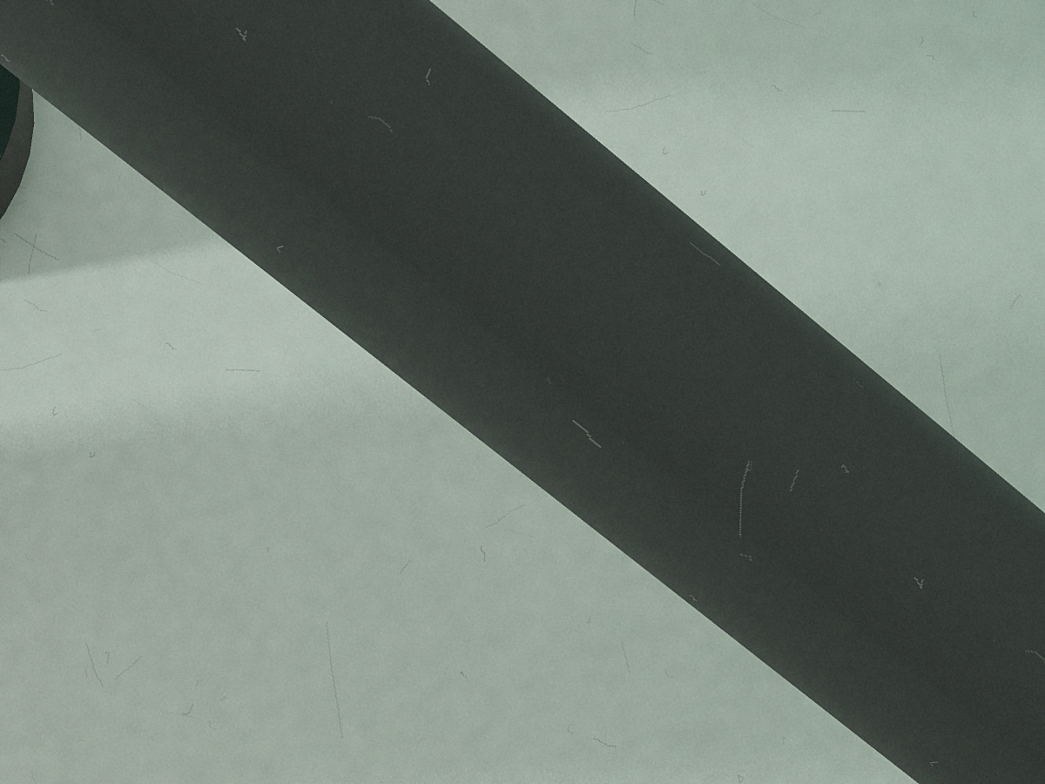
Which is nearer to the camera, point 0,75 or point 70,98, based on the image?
point 70,98

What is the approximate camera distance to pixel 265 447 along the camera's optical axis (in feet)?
2.91

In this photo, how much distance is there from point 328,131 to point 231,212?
0.02 metres

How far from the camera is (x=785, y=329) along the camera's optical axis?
635mm

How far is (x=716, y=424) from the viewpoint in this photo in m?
0.62

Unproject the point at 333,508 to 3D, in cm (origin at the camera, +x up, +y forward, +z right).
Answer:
(-2.7, 88.2, -4.4)

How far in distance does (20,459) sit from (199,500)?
43mm

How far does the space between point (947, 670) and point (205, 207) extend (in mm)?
150

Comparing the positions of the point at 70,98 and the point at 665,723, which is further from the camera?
the point at 665,723

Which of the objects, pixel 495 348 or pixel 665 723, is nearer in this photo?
pixel 495 348

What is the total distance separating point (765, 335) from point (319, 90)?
0.09m

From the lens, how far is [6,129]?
2.854ft

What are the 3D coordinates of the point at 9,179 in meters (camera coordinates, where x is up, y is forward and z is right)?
(0.049, 0.884, -0.119)

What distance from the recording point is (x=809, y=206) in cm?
90.0

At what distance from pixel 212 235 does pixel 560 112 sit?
0.928ft

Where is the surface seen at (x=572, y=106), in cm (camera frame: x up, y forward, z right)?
(6.8, 90.5, 1.2)

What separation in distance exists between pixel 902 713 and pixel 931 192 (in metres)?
0.27

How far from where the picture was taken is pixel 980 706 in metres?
0.65

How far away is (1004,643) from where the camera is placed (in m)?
0.65

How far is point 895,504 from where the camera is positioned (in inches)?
25.17

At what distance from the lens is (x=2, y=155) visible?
0.87 m
